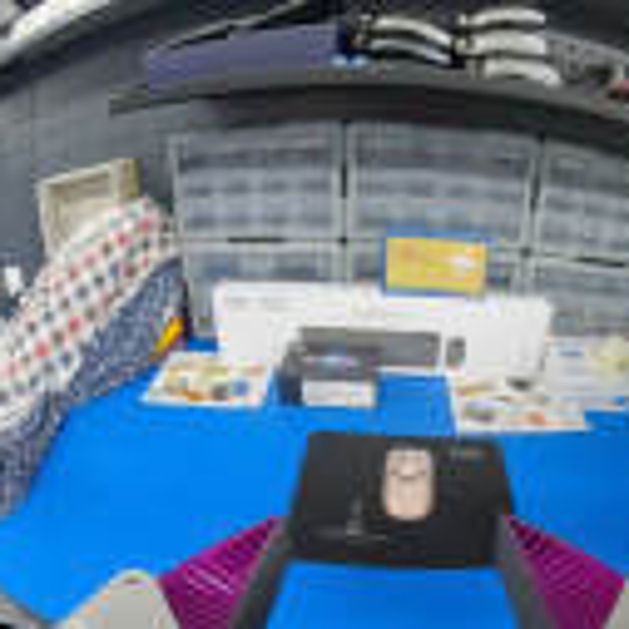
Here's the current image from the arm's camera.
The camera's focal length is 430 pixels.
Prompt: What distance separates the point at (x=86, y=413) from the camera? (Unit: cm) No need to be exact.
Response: 65 cm

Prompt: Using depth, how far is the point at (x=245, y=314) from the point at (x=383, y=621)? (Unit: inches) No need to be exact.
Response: 20 in

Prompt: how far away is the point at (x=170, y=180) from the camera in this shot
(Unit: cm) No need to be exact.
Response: 86 cm

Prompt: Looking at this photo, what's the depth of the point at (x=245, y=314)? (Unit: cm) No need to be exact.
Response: 70 cm

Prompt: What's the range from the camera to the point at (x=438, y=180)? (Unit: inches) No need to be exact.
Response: 24 in

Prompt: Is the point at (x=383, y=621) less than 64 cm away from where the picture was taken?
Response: Yes

